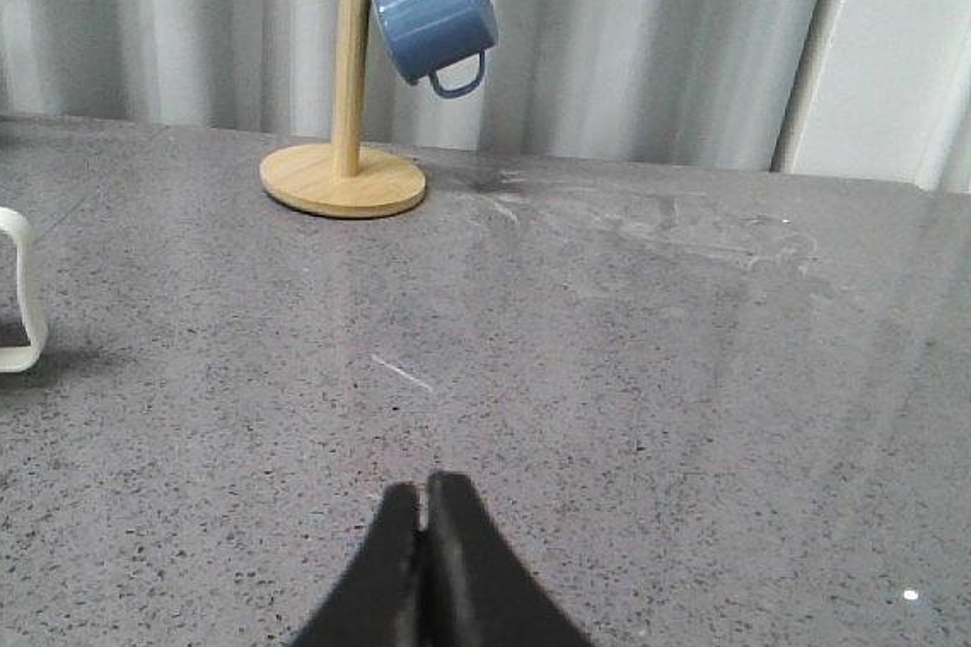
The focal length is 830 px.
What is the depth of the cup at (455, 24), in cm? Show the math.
Physical size ~ 7.3 cm
Opposite edges: (389, 50), (491, 11)
Apparent size = sqrt((491 - 389)**2 + (50 - 11)**2) = 109 px
Depth = focal length * physical size / apparent size = 830 * 7.3 / 109 = 55.6 cm
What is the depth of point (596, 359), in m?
0.44
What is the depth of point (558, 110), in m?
0.76
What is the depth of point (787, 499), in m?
0.35
